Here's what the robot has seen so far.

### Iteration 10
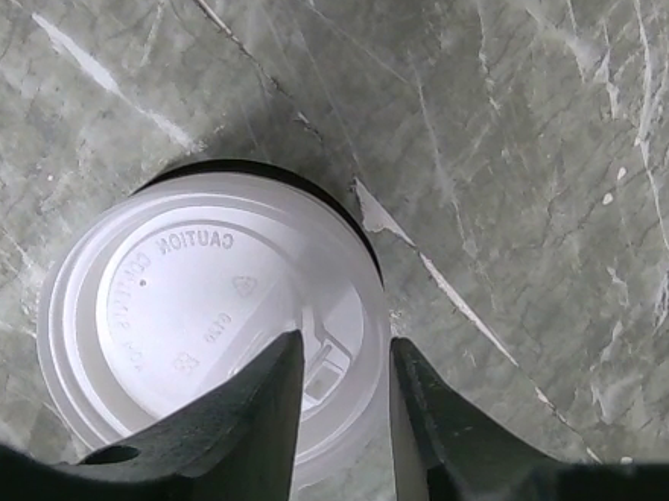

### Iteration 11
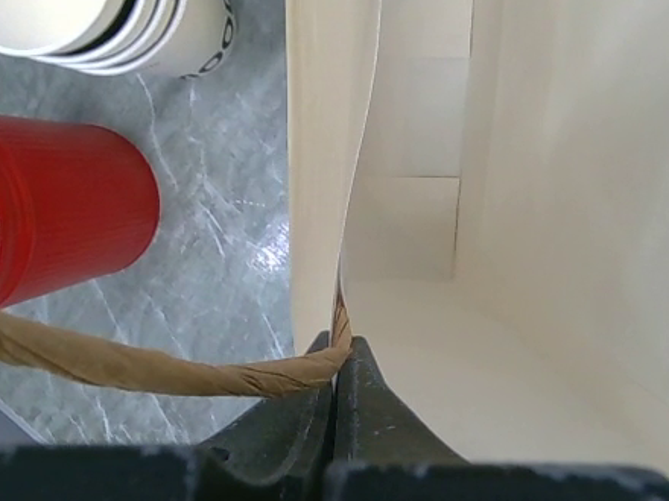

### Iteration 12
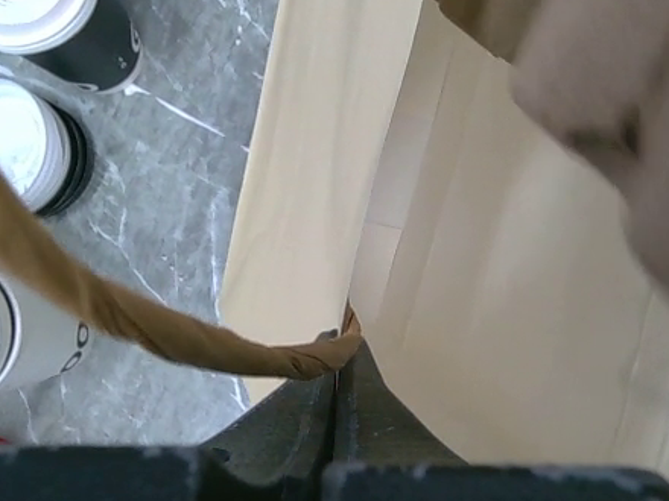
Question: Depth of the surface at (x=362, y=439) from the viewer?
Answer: Approximately 0.081m

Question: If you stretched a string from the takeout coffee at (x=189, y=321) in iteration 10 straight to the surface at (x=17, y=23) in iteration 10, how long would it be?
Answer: Approximately 0.111m

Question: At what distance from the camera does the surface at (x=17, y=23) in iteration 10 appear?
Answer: Approximately 0.192m

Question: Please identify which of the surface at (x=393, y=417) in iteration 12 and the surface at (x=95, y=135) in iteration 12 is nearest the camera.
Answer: The surface at (x=393, y=417) in iteration 12

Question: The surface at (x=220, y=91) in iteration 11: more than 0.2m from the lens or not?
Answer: Yes

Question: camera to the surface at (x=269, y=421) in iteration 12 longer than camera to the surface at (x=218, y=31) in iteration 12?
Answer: No

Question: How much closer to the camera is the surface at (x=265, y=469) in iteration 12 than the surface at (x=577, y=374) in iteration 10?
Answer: 0.172m

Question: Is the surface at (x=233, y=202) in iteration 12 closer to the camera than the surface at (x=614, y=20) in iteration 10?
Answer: No

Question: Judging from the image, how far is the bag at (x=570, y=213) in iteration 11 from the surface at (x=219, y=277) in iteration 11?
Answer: Approximately 0.252m

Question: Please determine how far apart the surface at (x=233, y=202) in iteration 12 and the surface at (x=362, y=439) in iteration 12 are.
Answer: Approximately 0.383m

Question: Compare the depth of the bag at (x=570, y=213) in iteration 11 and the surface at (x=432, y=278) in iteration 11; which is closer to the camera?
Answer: The bag at (x=570, y=213) in iteration 11

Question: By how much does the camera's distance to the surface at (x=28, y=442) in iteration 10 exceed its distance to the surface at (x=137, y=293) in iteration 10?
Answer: Approximately 0.064m

